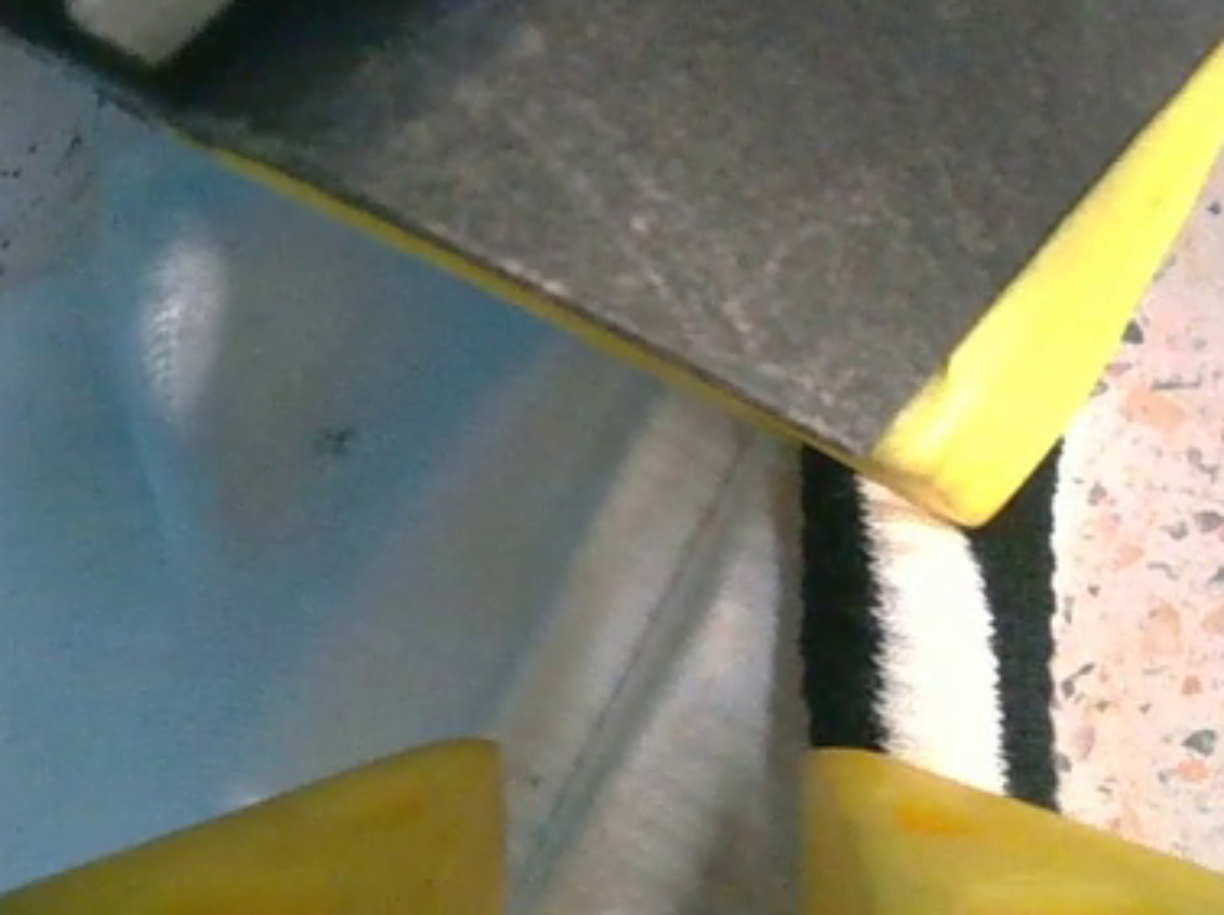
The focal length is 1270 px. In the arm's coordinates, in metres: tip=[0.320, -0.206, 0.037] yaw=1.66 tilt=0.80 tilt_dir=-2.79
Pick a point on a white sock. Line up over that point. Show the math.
White sock: at (933, 644)
Where the gripper would land: (715, 804)
Gap right in the picture: about 0.020 m
Gap up in the picture: about 0.014 m
Picture right, in the arm's axes = (cos(yaw), sin(yaw)) = (cos(1.66), sin(1.66)) = (-0.089, 0.996)
Picture up, in the arm's axes = (-sin(yaw), cos(yaw)) = (-0.996, -0.089)
Move = gap right * picture right + gap up * picture up = 0.020 * (-0.089, 0.996) + 0.014 * (-0.996, -0.089) = (-0.016, 0.019) m
New position = tip + move = (0.320, -0.206) + (-0.016, 0.019) = (0.304, -0.187) m
Length of the move = sqrt((-0.016)^2 + 0.019^2) = 0.025 m
Lined up before the move (within 0.02 m)? 0.025 >= 0.02, so no
